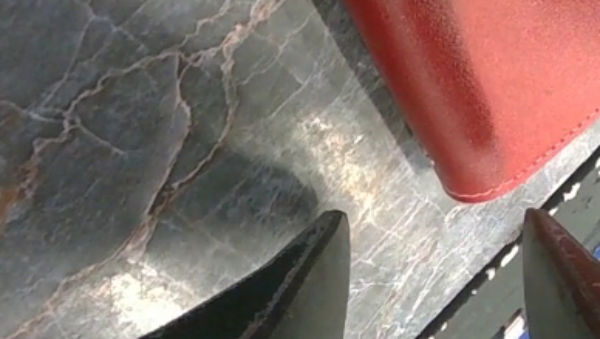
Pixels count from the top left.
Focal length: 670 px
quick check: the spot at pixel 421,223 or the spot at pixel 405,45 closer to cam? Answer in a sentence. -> Comparing how far the spot at pixel 421,223 and the spot at pixel 405,45 are from the camera, the nearer is the spot at pixel 405,45.
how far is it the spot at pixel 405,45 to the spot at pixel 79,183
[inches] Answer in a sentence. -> Taking depth into account, the spot at pixel 405,45 and the spot at pixel 79,183 are 2.3 inches apart.
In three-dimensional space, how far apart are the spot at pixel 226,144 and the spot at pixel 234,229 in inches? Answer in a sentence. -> The actual distance between the spot at pixel 226,144 and the spot at pixel 234,229 is close to 0.8 inches.
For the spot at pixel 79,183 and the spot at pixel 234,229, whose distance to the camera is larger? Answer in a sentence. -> Given the spot at pixel 79,183 and the spot at pixel 234,229, the farther one from the lens is the spot at pixel 234,229.
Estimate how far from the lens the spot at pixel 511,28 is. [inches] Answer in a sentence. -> The distance from the camera to the spot at pixel 511,28 comes out to 4.8 inches.
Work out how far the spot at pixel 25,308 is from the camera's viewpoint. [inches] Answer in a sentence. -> The spot at pixel 25,308 sits 4.9 inches from the camera.
